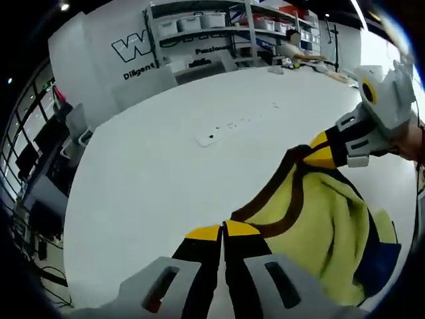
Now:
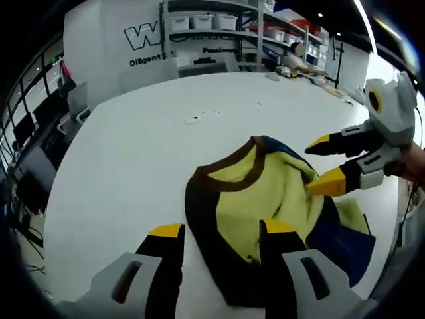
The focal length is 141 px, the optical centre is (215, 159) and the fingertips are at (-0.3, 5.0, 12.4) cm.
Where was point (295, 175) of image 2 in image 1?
[341, 203]
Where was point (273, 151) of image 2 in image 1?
[312, 174]
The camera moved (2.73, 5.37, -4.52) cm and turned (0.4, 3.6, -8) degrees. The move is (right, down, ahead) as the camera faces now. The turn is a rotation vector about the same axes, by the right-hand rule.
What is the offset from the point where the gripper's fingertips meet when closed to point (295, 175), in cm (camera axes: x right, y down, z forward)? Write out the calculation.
In image 1: (341, 203)
Lens distortion: too large to triangulate
Depth ≈ 18.1 cm
Right of the camera ≈ 11.6 cm
Down from the camera ≈ 2.3 cm
From the fingertips = (right, down, depth) - fingertips = (11.6, 2.3, 18.1) - (-0.3, 5.0, 12.4) = (11.9, -2.7, 5.7) cm
Is that point where the fingertips would close? no
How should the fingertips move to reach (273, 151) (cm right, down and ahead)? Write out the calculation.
In image 1: (312, 174)
Lens distortion: too large to triangulate
Depth ≈ 22.4 cm
Right of the camera ≈ 9.9 cm
Down from the camera ≈ -1.4 cm
From the fingertips = (right, down, depth) - fingertips = (9.9, -1.4, 22.4) - (-0.3, 5.0, 12.4) = (10.2, -6.4, 10.0) cm
Is that point where the fingertips would close? no
